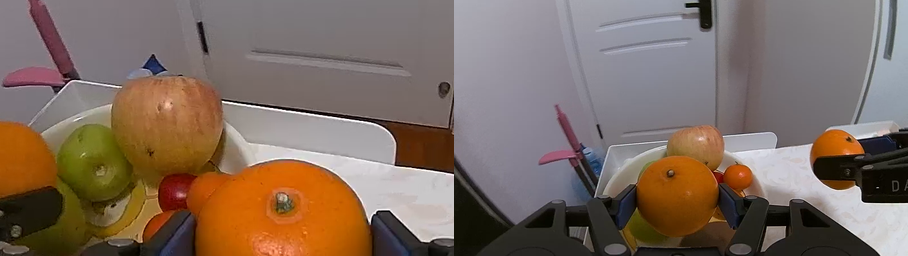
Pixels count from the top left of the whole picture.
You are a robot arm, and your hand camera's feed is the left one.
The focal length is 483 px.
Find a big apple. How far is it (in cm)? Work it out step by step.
Position in the image: (167, 125)
Edge pixels: (117, 143), (222, 107)
Size in the image = √((222 − 117)² + (143 − 107)²) = 111 px
Real size ≈ 7.0 cm
Depth = focal length × real size ÷ size in the image = 483 × 7.0 ÷ 111 = 30.5 cm
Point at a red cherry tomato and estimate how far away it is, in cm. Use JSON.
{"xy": [176, 191], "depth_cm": 29.5}
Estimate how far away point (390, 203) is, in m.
0.31
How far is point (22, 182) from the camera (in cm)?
18.6
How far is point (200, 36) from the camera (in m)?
1.48
